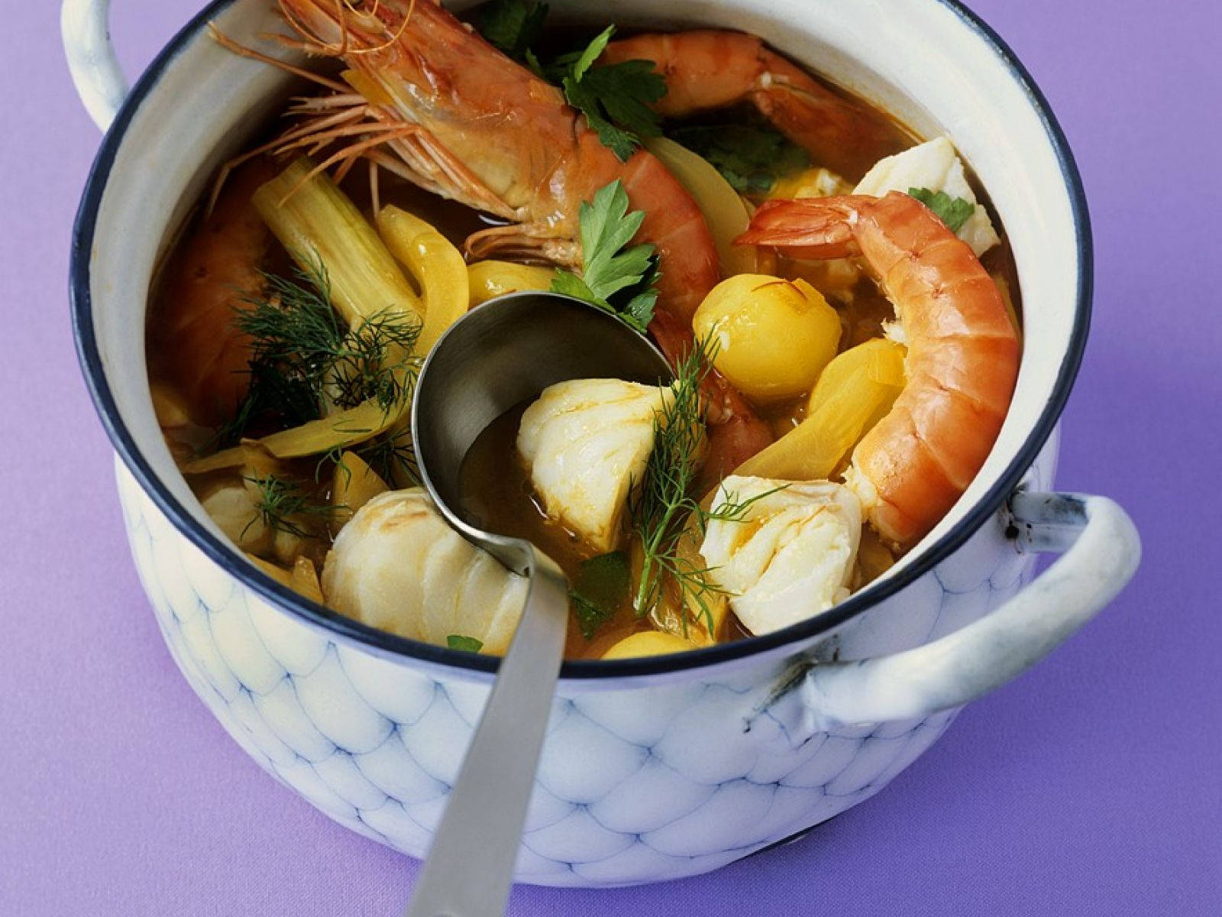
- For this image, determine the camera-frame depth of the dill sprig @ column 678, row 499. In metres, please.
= 0.50
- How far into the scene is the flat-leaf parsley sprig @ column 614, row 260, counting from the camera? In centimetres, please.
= 55
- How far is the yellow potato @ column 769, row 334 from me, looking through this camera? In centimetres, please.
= 53
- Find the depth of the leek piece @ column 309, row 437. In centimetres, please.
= 51
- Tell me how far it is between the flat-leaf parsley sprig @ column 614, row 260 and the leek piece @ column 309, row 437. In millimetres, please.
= 88
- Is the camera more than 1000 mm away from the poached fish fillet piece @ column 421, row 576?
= No
